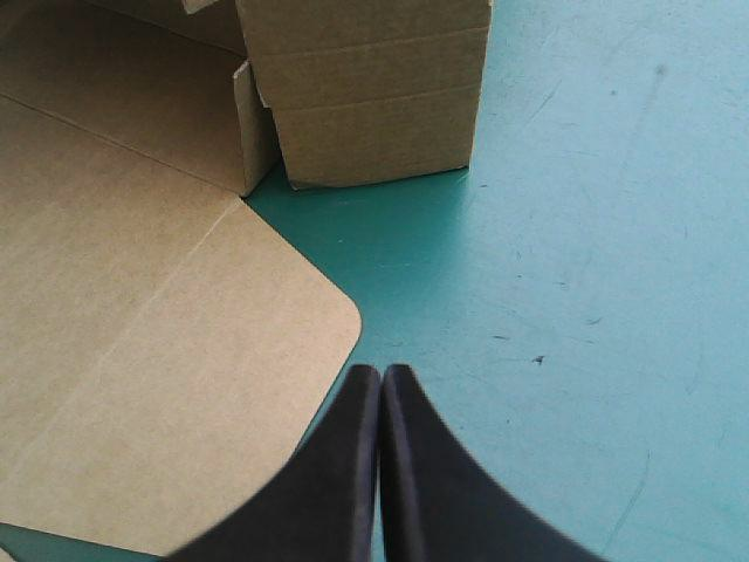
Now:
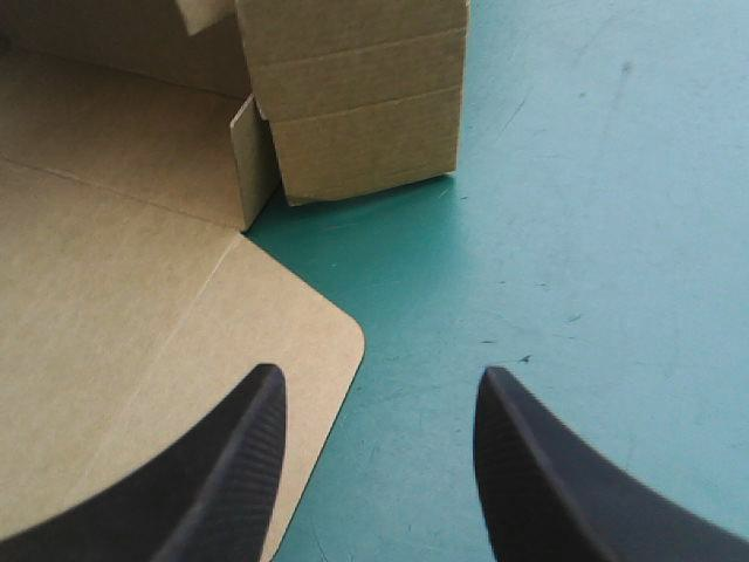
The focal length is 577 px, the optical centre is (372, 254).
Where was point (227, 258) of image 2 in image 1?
[223, 221]
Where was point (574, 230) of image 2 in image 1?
[598, 229]
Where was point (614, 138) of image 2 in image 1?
[647, 141]
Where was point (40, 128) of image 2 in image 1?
[39, 68]
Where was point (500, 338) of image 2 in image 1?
[511, 334]
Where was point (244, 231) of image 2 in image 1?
[243, 196]
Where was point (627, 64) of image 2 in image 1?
[662, 67]
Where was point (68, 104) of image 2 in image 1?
[72, 47]
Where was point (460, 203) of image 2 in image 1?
[479, 190]
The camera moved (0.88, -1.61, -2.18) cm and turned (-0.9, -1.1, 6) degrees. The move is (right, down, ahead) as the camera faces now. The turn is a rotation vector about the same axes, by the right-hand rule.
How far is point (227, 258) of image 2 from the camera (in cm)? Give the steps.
In image 1: (223, 221)
Lens distortion: small
Corrected for the turn = (223, 221) rotated by (0.9, 1.1, -6) degrees = (232, 227)
Disparity in y = 227 − 258 = -31 px
Pixels from centre = 227 − 254 = -27 px
Depth = (focal length × move down − pixels from centre × move ahead) ÷ disparity = (577 × (-1.61) − (-27) × (-2.18)) ÷ (-31) = (-928.97 − 58.86) ÷ (-31) = -987.83 ÷ (-31) = 31.9 cm
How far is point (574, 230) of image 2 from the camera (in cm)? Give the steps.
In image 1: (598, 229)
Lens distortion: small
Corrected for the turn = (598, 229) rotated by (0.9, 1.1, -6) degrees = (607, 195)
Disparity in y = 195 − 230 = -35 px
Pixels from centre = 195 − 254 = -59 px
Depth = (focal length × move down − pixels from centre × move ahead) ÷ disparity = (577 × (-1.61) − (-59) × (-2.18)) ÷ (-35) = (-928.97 − 128.62) ÷ (-35) = -1057.59 ÷ (-35) = 30.2 cm
